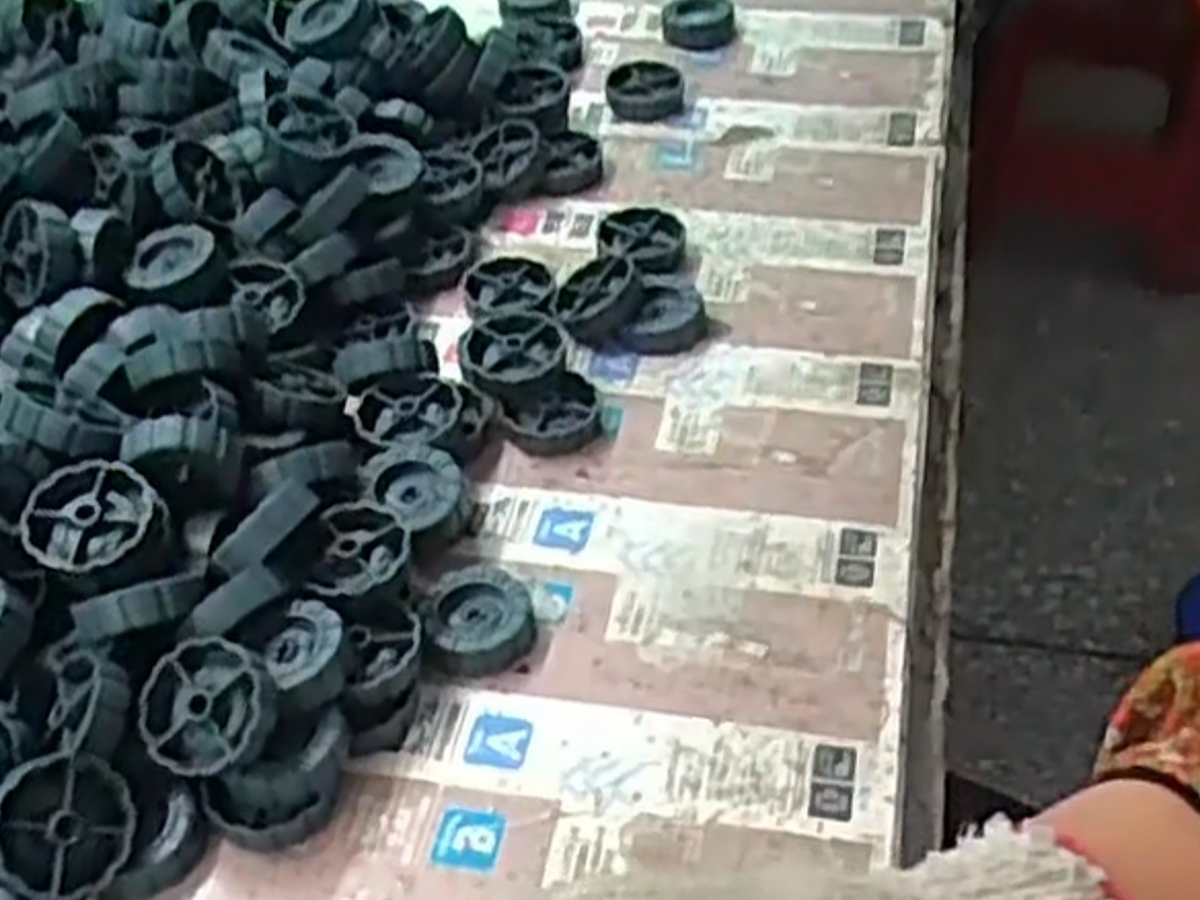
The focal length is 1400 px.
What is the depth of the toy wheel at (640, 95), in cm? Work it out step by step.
Opposite edges: (604, 91), (685, 91)
Real span ≈ 3.8 cm
Apparent span = 685 - 604 = 81 px
Distance from the camera = focal length * real span / apparent span = 1400 * 3.8 / 81 = 65.7 cm
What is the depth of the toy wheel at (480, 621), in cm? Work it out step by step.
Opposite edges: (422, 621), (537, 621)
Real span ≈ 3.9 cm
Apparent span = 537 - 422 = 115 px
Distance from the camera = focal length * real span / apparent span = 1400 * 3.9 / 115 = 47.5 cm
